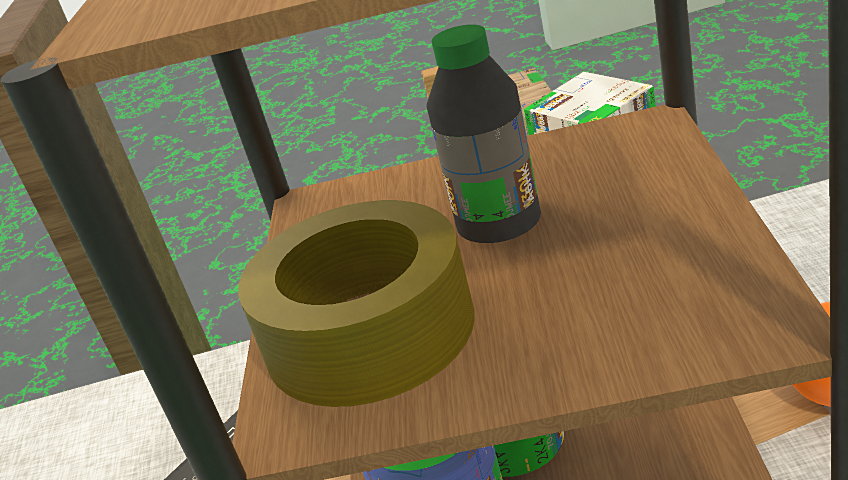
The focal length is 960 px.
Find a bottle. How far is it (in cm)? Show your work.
Location: (481, 139)
Edges: (457, 26), (500, 241)
Apparent size = sqrt((500 - 457)^2 + (241 - 26)^2) = 219 px
Physical size: about 12.6 cm
Distance from the camera = focal length * physical size / apparent size = 960 * 12.6 / 219 = 55.2 cm
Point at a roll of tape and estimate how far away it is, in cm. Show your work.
Location: (370, 328)
Edges: (255, 338), (463, 269)
Apparent size = sqrt((463 - 255)^2 + (338 - 269)^2) = 219 px
Physical size: about 10.9 cm
Distance from the camera = focal length * physical size / apparent size = 960 * 10.9 / 219 = 47.8 cm
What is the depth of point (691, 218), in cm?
54.0
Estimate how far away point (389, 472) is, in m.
0.54
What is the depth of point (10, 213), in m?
3.54
